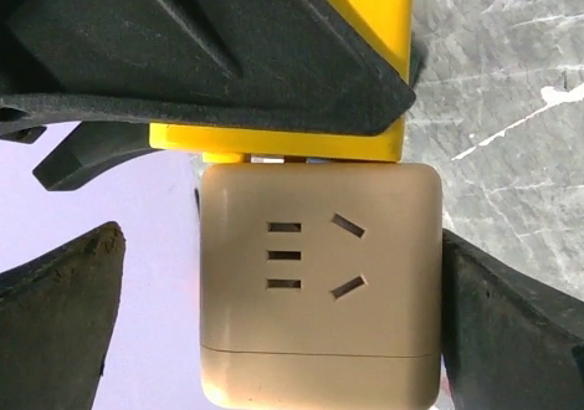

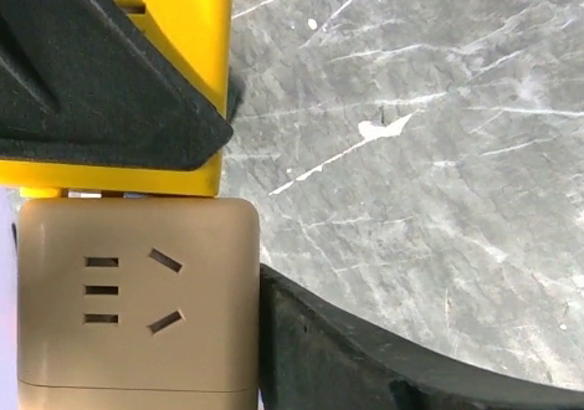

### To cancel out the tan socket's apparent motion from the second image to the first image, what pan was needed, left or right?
Right

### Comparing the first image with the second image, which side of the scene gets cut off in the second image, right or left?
Left

